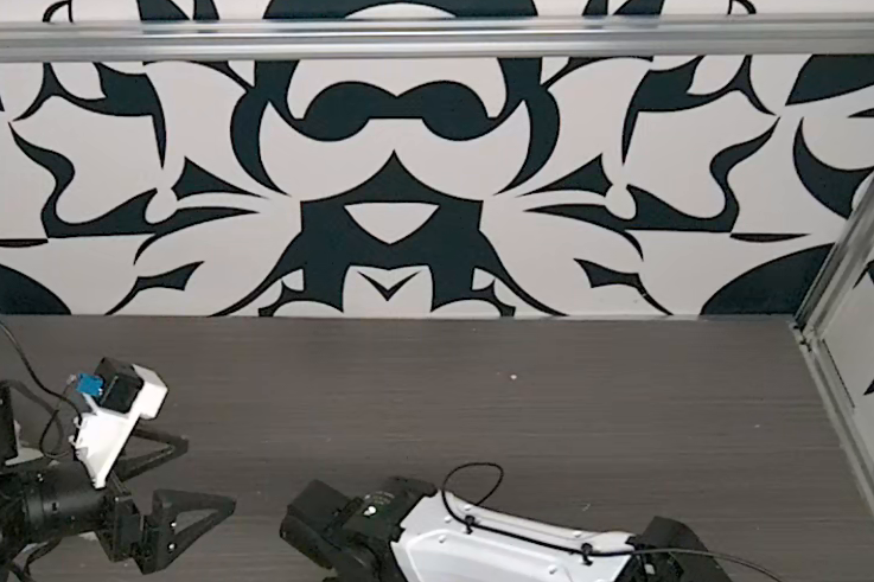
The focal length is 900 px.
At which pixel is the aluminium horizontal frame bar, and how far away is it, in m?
(32, 38), 0.949 m
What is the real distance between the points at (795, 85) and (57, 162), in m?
0.856
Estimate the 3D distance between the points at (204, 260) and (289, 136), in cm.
22.1
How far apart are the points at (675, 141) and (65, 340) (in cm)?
83.0
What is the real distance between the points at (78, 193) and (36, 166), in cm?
5.7
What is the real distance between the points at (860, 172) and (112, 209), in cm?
92.7
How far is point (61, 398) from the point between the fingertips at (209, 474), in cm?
15.8
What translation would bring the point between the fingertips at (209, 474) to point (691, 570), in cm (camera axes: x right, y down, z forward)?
33.2, 4.7, -19.8
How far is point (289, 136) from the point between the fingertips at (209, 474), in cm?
48.7
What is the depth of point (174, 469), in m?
0.775
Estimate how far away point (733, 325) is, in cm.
124.8
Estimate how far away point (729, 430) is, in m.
1.133
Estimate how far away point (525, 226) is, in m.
1.160
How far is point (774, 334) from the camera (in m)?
1.256
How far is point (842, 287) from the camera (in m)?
1.195
